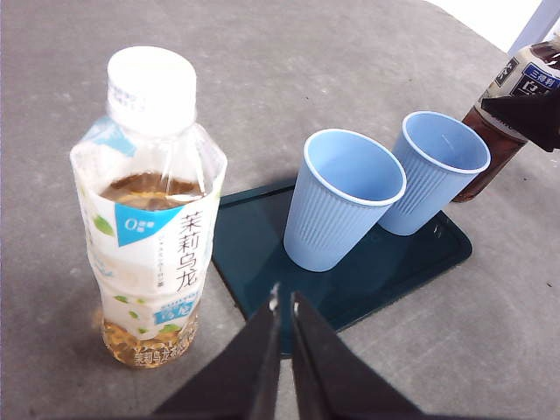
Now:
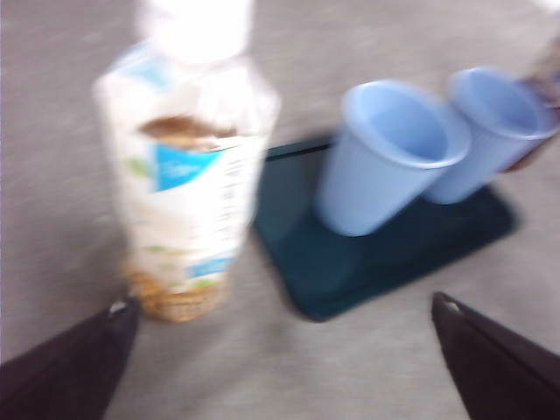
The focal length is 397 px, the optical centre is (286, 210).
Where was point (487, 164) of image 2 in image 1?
[438, 198]
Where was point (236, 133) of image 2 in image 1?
[187, 192]
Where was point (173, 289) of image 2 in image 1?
[141, 336]
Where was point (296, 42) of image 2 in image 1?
[260, 92]
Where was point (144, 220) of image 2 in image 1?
[110, 273]
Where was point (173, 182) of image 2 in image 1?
[134, 237]
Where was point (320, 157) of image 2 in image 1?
[288, 197]
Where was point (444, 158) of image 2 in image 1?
[393, 196]
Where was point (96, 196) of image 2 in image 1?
[68, 249]
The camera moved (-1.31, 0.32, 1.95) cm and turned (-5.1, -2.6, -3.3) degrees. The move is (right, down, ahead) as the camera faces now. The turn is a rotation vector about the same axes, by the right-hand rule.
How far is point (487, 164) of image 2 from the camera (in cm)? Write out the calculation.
In image 1: (438, 198)
Lens distortion: small
With the camera's turn undone = (438, 198) rotated by (5.1, 2.6, 3.3) degrees = (461, 171)
Parallax in x = 461 - 487 = -26 px
Pixels from centre = 461 - 286 = 175 px
Depth = (focal length * move right - pixels from centre * move ahead) / parallax = (397 * (-1.31) - 175 * 1.95) / (-26) = (-520.07 - 341.25) / (-26) = -861.32 / (-26) = 33.1 cm
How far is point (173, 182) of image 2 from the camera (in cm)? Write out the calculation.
In image 1: (134, 237)
Lens distortion: small
With the camera's turn undone = (134, 237) rotated by (5.1, 2.6, 3.3) degrees = (154, 193)
Parallax in x = 154 - 173 = -19 px
Pixels from centre = 154 - 286 = -132 px
Depth = (focal length * move right - pixels from centre * move ahead) / parallax = (397 * (-1.31) - (-132) * 1.95) / (-19) = (-520.07 - (-257.4)) / (-19) = -262.67 / (-19) = 13.8 cm
